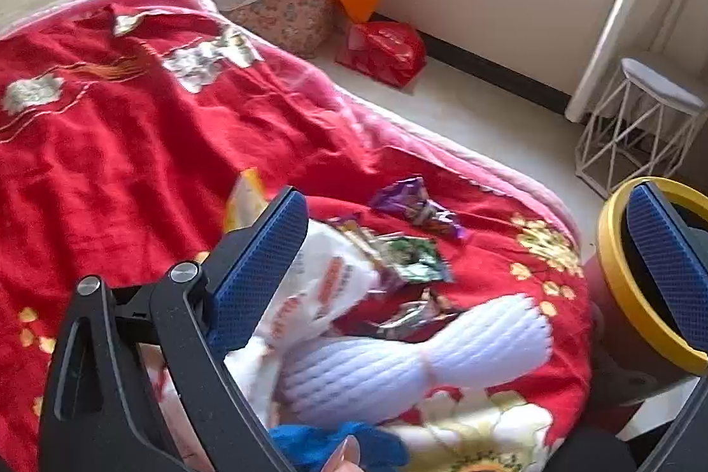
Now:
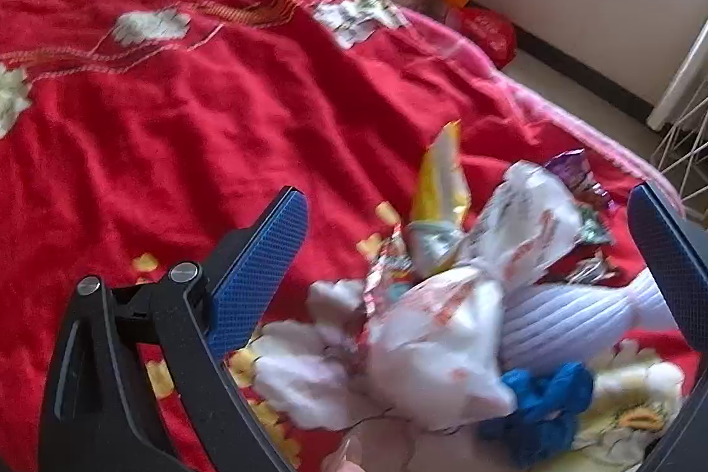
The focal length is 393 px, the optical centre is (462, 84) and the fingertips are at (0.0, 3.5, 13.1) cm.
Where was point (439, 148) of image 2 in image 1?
[240, 195]
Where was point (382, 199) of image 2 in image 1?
[204, 247]
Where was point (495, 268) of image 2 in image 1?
[260, 323]
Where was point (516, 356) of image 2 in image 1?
[303, 410]
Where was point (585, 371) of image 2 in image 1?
[375, 431]
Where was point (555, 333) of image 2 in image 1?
[335, 390]
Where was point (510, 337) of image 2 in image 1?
[295, 390]
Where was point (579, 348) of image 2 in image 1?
[361, 408]
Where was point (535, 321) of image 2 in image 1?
[315, 377]
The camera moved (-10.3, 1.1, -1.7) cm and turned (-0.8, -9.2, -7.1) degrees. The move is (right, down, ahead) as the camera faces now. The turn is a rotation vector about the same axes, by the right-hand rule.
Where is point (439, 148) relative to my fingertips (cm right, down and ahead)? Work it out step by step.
In image 1: (240, 195)
Lens distortion: too large to triangulate
Depth ≈ 26.3 cm
Right of the camera = (x − centre x) × depth ÷ focal length = (439 − 462) × 26.3 ÷ 393 = -1.5 cm
Down from the camera = (y − centre y) × depth ÷ focal length = (148 − 84) × 26.3 ÷ 393 = 4.3 cm
Offset = (right, down, depth) − fingertips = (-1.5, 4.3, 26.3) − (0.0, 3.5, 13.1) = (-1.5, 0.8, 13.2) cm
Would closing now pinch that exact spot? no
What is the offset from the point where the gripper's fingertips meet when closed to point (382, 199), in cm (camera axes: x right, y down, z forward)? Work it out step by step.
In image 1: (204, 247)
Lens distortion: too large to triangulate
Depth ≈ 26.6 cm
Right of the camera ≈ -5.6 cm
Down from the camera ≈ 8.1 cm
Offset = (right, down, depth) − fingertips = (-5.6, 8.1, 26.6) − (0.0, 3.5, 13.1) = (-5.6, 4.6, 13.5) cm
Would closing now pinch that exact spot? no
